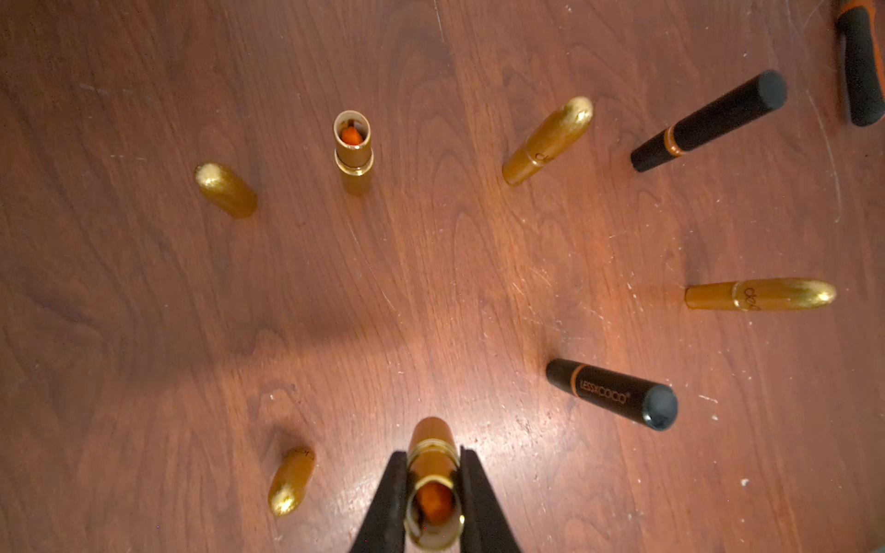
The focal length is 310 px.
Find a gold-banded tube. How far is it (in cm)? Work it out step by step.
Position in the image: (225, 191)
Edges: (199, 166), (251, 214)
Size in pixels = sqrt((251 - 199)**2 + (214 - 166)**2) = 71 px
Actual size ~ 3.5 cm
Depth = focal length * actual size / size in pixels = 310 * 3.5 / 71 = 15.3 cm
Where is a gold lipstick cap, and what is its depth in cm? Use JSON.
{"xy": [563, 127], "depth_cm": 15.6}
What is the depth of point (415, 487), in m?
0.075
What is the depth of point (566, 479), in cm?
21.5
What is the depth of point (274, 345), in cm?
18.1
